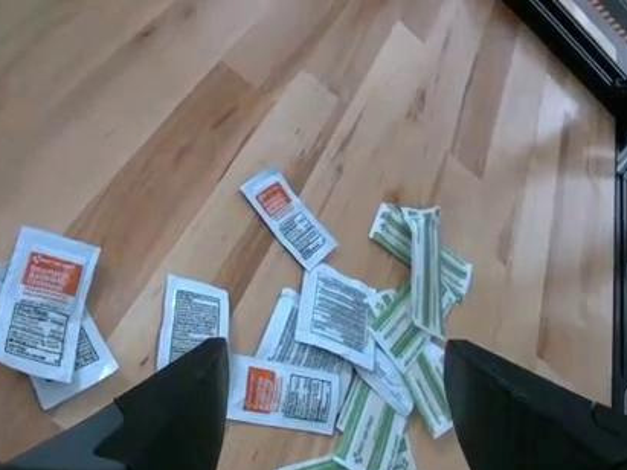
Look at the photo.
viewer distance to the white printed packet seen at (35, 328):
0.201 m
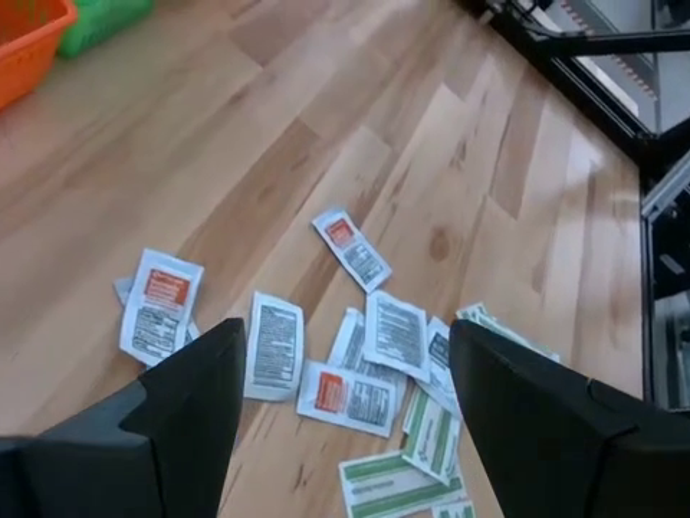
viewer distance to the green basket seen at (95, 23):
0.271 m
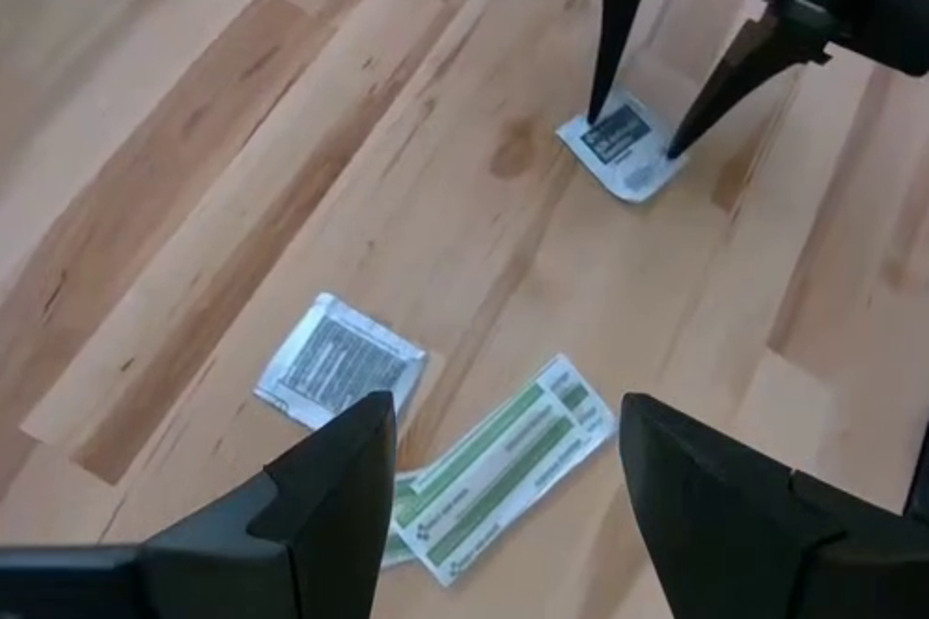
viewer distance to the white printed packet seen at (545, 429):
0.268 m
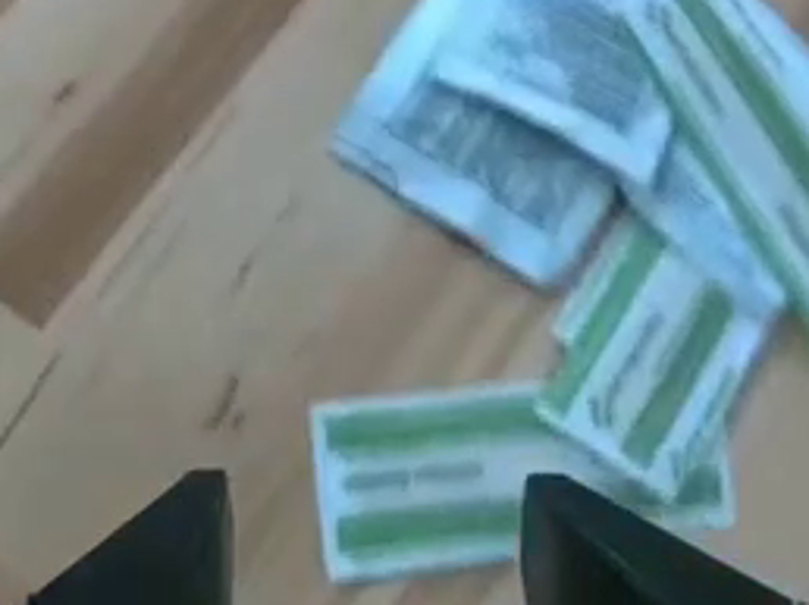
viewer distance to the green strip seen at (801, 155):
0.219 m
